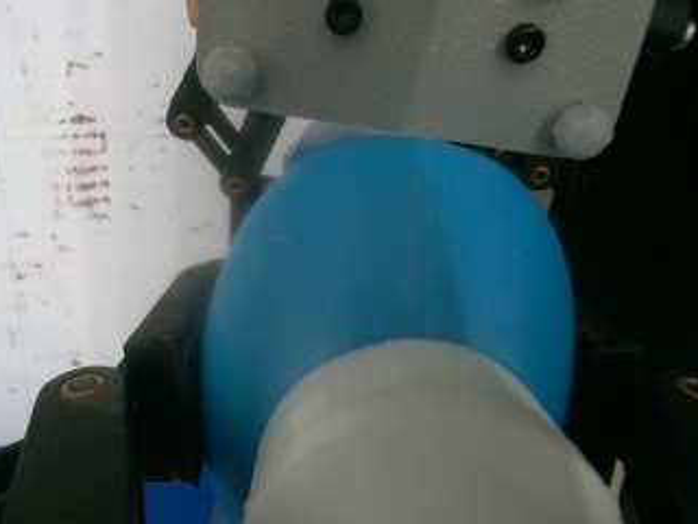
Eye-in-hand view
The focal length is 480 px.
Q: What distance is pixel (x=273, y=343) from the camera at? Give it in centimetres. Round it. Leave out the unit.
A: 7
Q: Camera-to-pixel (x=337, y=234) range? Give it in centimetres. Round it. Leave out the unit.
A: 7
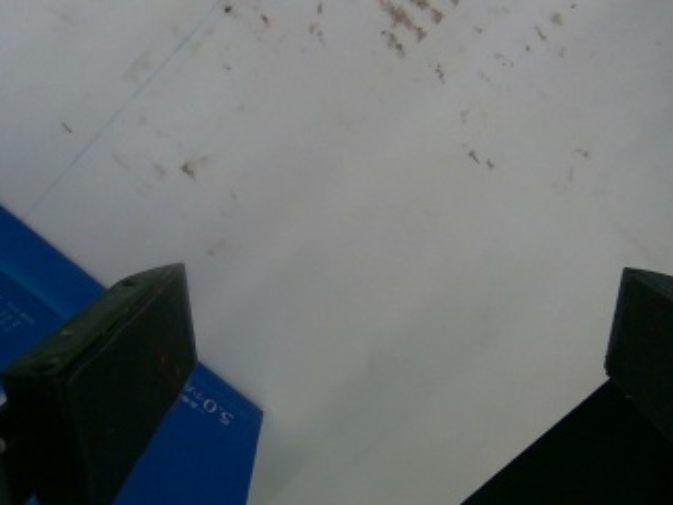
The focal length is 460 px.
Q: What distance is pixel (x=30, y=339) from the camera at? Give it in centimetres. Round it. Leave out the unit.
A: 20
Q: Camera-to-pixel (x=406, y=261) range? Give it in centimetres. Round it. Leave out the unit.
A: 28
